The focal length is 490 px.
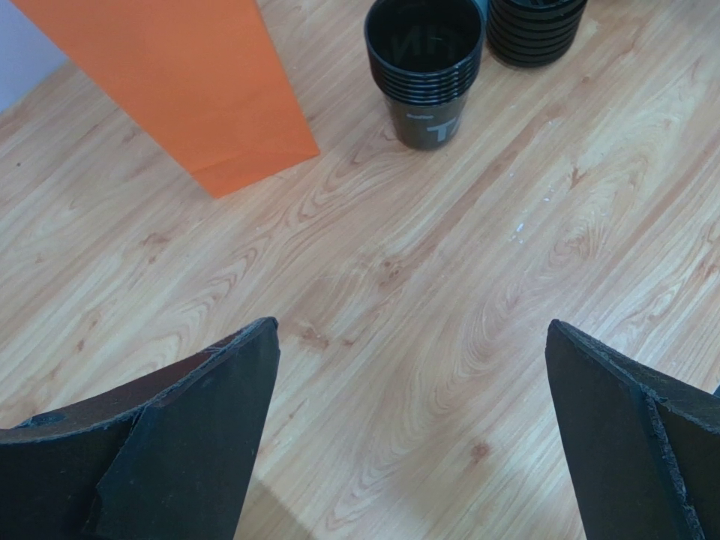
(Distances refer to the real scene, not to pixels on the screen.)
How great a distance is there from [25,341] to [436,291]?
0.37 meters

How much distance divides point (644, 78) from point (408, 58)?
244mm

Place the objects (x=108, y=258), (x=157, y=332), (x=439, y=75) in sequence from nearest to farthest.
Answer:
(x=439, y=75) → (x=157, y=332) → (x=108, y=258)

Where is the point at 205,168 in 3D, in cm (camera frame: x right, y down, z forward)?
(-13.3, -8.9, 44.3)

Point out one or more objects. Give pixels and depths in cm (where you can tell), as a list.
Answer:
- black open-topped cup (424, 68)
- orange paper bag (186, 78): 34.9 cm

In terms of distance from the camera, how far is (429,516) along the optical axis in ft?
1.23

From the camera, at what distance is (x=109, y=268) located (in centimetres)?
48.2

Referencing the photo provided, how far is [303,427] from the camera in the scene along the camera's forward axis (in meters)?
0.41

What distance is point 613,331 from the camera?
0.40 meters

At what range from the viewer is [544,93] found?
0.47m

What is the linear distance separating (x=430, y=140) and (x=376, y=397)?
0.772 ft

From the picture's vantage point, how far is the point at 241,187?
484 mm

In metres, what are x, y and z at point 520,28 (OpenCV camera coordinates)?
(0.144, -0.217, 0.424)

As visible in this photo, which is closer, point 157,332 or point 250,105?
point 250,105

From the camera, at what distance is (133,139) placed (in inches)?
20.56

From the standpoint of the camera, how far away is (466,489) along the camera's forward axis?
37.7cm

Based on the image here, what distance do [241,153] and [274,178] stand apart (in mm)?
52

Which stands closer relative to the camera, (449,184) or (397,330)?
(397,330)
